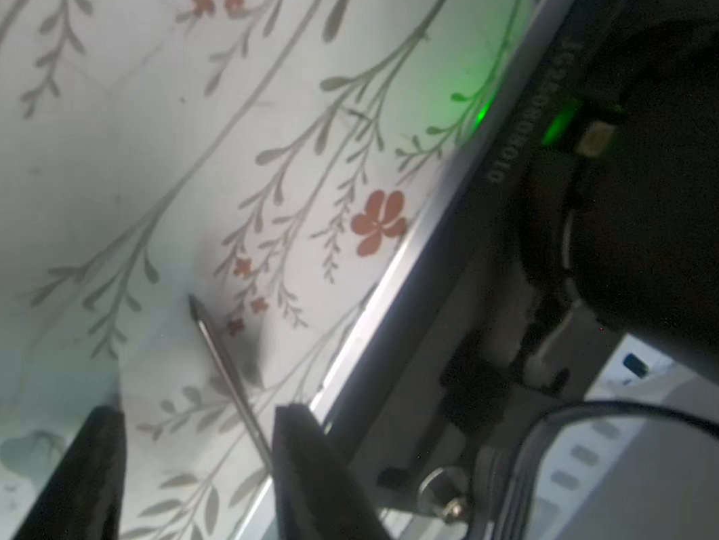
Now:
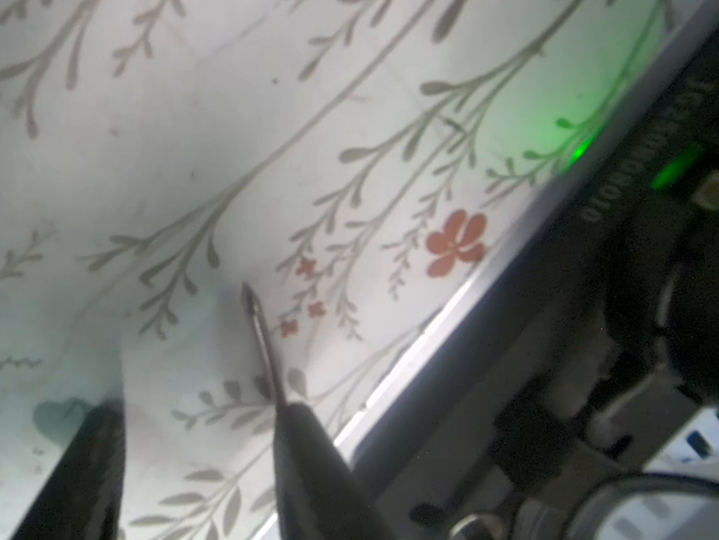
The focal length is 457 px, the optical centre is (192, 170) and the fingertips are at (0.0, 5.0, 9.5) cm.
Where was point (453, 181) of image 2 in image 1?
[365, 165]
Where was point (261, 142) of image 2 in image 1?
[179, 158]
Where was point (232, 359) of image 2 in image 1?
[186, 366]
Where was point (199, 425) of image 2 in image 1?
[165, 434]
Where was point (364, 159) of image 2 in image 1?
[279, 159]
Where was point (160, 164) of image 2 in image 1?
[85, 194]
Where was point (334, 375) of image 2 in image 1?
[287, 363]
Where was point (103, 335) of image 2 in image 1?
[55, 365]
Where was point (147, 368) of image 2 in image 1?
[105, 389]
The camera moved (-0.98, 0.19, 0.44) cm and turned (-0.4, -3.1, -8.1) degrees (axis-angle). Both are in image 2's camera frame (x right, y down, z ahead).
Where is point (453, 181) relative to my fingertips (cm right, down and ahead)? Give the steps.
Same point in image 1: (365, 165)
Lens distortion: small
Corrected for the turn = (365, 165) rotated by (0.4, 3.1, 8.1) degrees = (393, 188)
Parallax in x = 393 - 453 = -60 px
Pixels from centre = 393 - 192 = 201 px
Depth = (focal length * move right - pixels from centre * move ahead) / parallax = (457 * (-0.98) - 201 * 0.44) / (-60) = (-447.86 - 88.44) / (-60) = -536.3 / (-60) = 8.9 cm
Right of the camera = (x - centre x) * depth / focal length = (453 - 192) * 8.9 / 457 = 5.1 cm
Down from the camera = (y - centre y) * depth / focal length = (181 - 170) * 8.9 / 457 = 0.2 cm
From the fingertips = (right, down, depth) - fingertips = (5.1, 0.2, 8.9) - (0.0, 5.0, 9.5) = (5.1, -4.8, -0.6) cm
Between the fingers? no
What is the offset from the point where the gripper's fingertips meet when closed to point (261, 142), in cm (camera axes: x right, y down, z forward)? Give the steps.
Same point in image 1: (179, 158)
Lens distortion: small
Corrected for the turn = (179, 158) rotated by (0.4, 3.1, 8.1) degrees = (206, 155)
Parallax in x = 206 - 261 = -55 px
Pixels from centre = 206 - 192 = 14 px
Depth = (focal length * move right - pixels from centre * move ahead) / parallax = (457 * (-0.98) - 14 * 0.44) / (-55) = (-447.86 - 6.16) / (-55) = -454.02 / (-55) = 8.3 cm
Right of the camera = (x - centre x) * depth / focal length = (261 - 192) * 8.3 / 457 = 1.3 cm
Down from the camera = (y - centre y) * depth / focal length = (142 - 170) * 8.3 / 457 = -0.5 cm
From the fingertips = (right, down, depth) - fingertips = (1.3, -0.5, 8.3) - (0.0, 5.0, 9.5) = (1.3, -5.5, -1.2) cm
Between the fingers? no
